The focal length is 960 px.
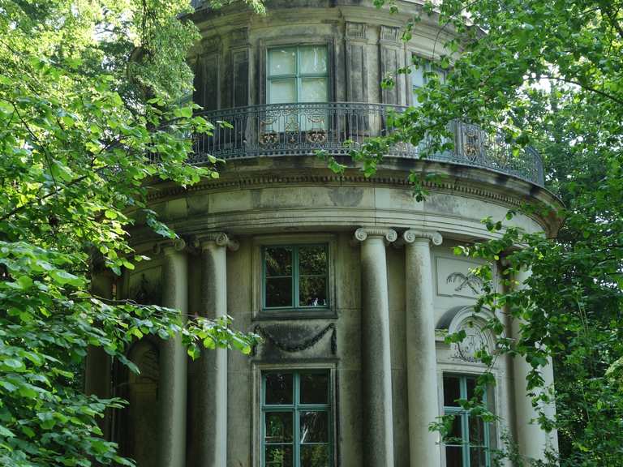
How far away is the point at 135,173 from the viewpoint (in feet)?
36.3

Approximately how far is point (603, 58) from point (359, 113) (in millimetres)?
7819

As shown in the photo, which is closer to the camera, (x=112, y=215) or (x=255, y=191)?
(x=112, y=215)

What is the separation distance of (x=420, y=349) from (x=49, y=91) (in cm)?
838

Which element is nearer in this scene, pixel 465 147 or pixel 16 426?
pixel 16 426

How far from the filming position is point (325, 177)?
1825cm

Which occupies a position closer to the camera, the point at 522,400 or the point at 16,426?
the point at 16,426

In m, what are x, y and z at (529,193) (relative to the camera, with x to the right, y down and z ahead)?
(4.45, -0.82, 19.69)

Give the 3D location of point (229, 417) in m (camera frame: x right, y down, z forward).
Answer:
(-1.55, 3.46, 18.14)

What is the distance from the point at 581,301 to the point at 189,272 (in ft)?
28.8

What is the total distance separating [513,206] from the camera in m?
19.9

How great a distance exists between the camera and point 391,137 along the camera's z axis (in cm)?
1350

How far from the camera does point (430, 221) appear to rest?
18625 mm

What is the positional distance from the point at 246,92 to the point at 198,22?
1.90 meters

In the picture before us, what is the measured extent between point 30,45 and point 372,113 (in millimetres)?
7042

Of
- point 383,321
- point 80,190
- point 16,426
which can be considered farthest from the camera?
point 383,321

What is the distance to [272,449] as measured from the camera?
17969 millimetres

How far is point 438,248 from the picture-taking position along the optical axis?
19203 millimetres

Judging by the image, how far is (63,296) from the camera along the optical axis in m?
10.4

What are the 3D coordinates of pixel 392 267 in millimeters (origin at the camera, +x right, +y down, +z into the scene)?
(1569, 655, 18750)

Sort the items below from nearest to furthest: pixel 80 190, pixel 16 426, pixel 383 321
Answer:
pixel 16 426
pixel 80 190
pixel 383 321

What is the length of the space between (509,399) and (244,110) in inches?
313

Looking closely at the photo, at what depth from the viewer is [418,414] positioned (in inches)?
689
